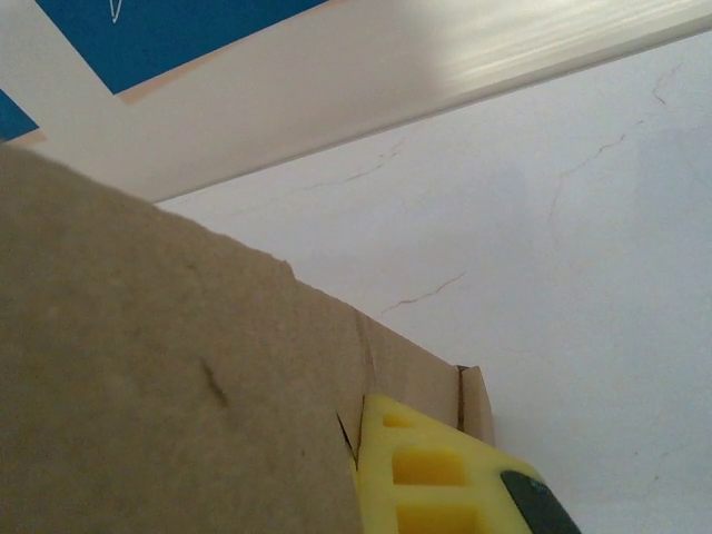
[request] Say how far the paper box at (146, 368) is from the spot at (521, 332). (Unit: cm)
[reply] That's roughly 24.3 centimetres.
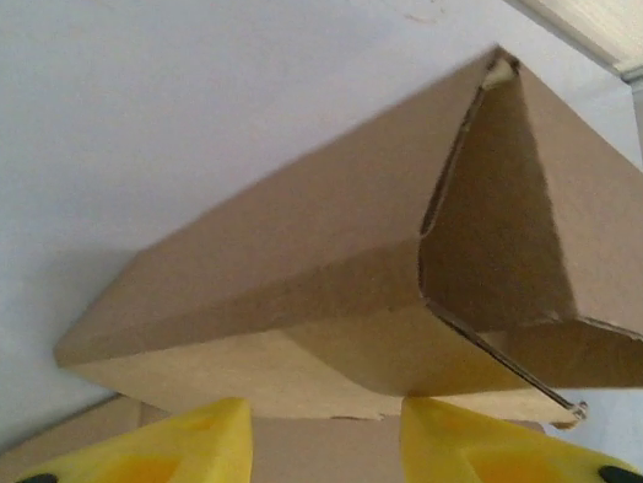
[request] Say how far the spot at (395, 420) is from the paper box at (330, 280). (Unit: cm)
[reply] That's roughly 23.3 centimetres.
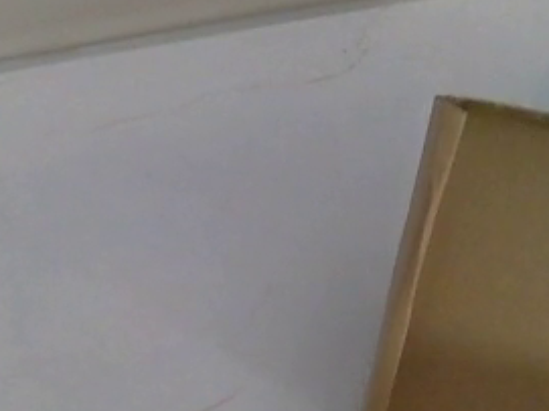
[request] Say how far the spot at (327, 75) is from the spot at (440, 264). (Unit: cm)
[reply] That's roughly 25.9 centimetres.
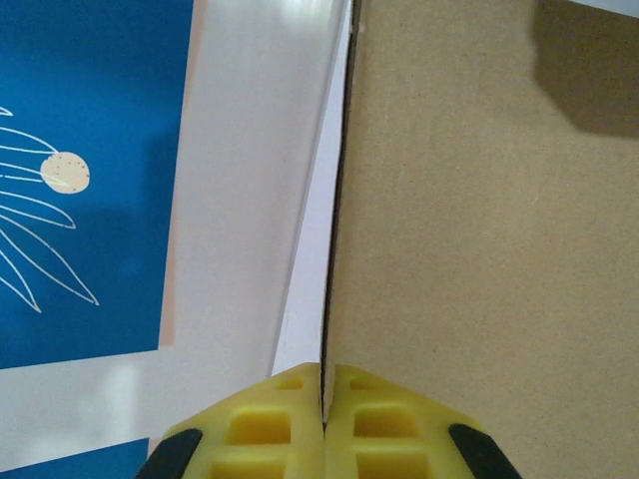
[request] Say how far the spot at (35, 158) is from the spot at (152, 149). (Unit: cm)
[reply] That's roughly 8.9 centimetres.
